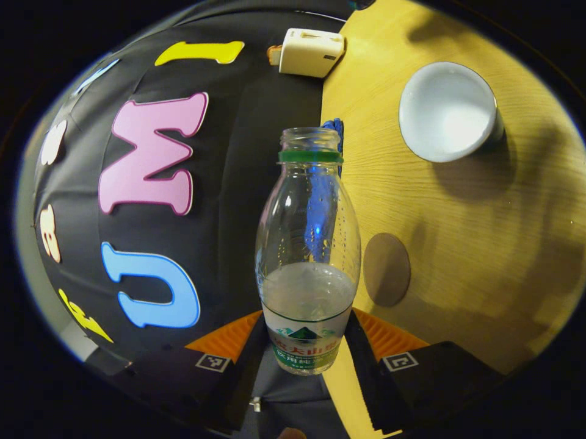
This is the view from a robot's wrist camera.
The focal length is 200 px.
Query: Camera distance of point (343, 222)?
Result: 9.4 cm
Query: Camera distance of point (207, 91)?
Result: 39.8 cm
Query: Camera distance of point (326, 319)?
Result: 9.5 cm
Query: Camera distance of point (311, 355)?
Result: 10.8 cm
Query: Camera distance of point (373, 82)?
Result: 22.4 cm
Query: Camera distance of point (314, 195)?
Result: 9.0 cm
